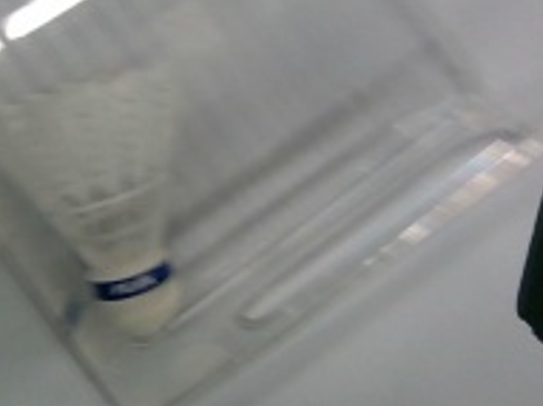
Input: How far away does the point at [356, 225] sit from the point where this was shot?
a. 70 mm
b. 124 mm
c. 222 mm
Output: c
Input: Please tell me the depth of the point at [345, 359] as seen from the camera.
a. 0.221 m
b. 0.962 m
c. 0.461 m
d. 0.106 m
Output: a
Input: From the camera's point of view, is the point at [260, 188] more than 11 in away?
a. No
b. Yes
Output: a
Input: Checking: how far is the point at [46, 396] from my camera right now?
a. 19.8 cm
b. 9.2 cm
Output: a
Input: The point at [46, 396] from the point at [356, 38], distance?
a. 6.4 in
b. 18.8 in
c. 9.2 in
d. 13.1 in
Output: a
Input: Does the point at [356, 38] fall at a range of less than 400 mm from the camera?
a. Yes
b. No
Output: a
